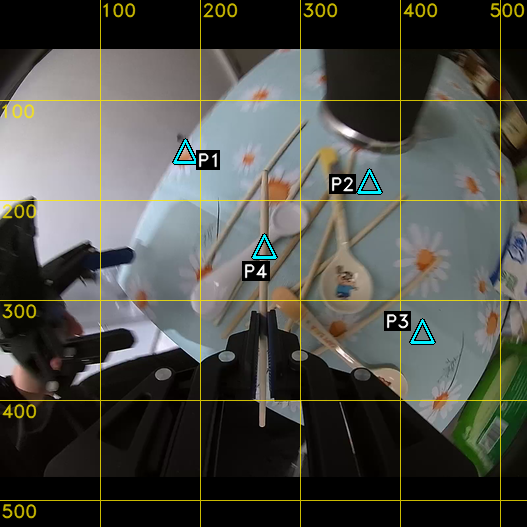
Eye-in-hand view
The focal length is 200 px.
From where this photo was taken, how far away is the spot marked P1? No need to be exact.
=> 0.21 meters
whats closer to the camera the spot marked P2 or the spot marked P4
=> The spot marked P4
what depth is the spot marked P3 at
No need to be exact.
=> 0.13 meters
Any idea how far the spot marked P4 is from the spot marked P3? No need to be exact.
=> 0.16 meters
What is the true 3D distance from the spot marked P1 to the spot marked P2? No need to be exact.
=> 0.22 meters
